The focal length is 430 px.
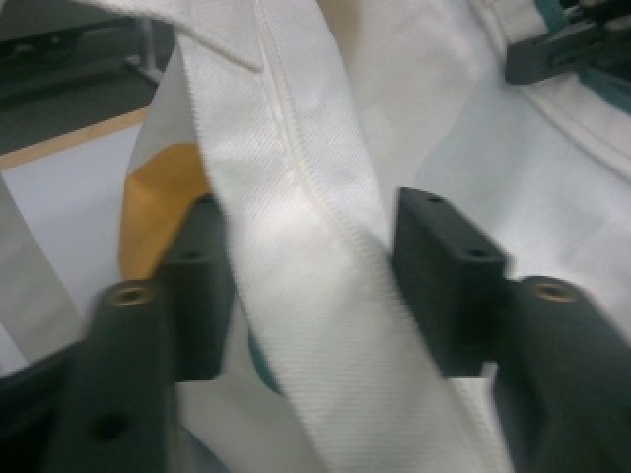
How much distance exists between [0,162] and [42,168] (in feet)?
0.16

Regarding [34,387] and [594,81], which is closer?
[34,387]

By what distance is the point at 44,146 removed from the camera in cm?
38.2

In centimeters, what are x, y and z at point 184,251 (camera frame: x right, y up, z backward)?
(-2.6, -0.3, -8.4)

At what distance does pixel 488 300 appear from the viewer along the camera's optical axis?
0.08 meters

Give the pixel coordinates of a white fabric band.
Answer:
(306, 198)

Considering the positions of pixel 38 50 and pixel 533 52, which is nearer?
pixel 533 52

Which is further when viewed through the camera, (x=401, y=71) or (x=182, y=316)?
(x=401, y=71)

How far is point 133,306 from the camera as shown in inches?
2.80

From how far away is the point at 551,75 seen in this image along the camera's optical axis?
23.0 centimetres

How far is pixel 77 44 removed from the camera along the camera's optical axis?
76.46 inches

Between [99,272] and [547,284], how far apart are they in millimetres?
278

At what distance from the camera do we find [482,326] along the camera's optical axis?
0.274 ft

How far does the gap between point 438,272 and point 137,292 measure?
2.29 inches

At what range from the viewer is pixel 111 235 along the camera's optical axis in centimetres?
30.8

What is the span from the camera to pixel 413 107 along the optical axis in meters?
0.24

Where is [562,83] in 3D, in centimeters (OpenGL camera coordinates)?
(13.6, 8.4, -24.3)

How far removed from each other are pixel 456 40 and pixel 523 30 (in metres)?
0.03
